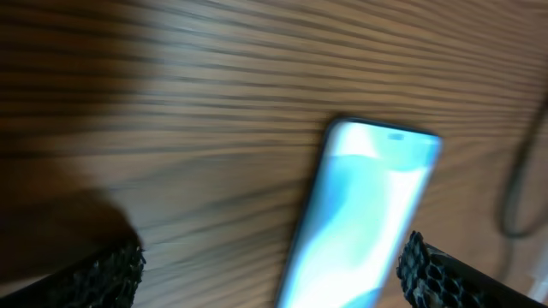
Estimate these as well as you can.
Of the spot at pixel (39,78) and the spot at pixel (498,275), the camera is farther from the spot at pixel (498,275).
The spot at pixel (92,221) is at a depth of 0.087 meters.
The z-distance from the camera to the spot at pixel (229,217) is 0.112 meters.
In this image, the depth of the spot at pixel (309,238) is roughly 0.129 meters.
